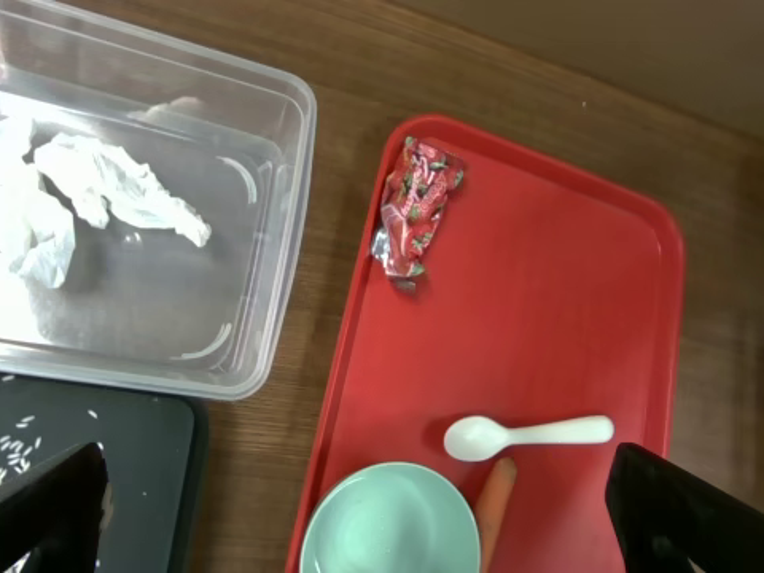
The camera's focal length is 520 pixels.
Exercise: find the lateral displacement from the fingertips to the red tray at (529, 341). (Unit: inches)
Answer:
5.4 in to the right
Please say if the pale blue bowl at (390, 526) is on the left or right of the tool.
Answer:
right
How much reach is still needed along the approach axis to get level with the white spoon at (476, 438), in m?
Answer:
0.226 m
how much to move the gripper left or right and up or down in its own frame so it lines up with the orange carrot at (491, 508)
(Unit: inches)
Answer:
3.7 in to the right, 9.2 in down
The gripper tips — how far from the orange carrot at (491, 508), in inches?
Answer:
12.5 in
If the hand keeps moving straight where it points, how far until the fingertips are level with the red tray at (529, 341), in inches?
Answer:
11.5 in
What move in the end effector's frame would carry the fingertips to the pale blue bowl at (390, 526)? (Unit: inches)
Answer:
0.8 in to the right, 9.1 in down, 6.9 in forward
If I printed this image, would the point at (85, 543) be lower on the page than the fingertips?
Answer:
yes
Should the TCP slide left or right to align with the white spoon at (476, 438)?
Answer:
right
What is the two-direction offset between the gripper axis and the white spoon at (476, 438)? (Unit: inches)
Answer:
3.4 in to the right, 7.8 in down
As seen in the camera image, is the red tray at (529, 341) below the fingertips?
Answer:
no
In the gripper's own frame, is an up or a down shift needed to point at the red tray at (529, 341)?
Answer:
down
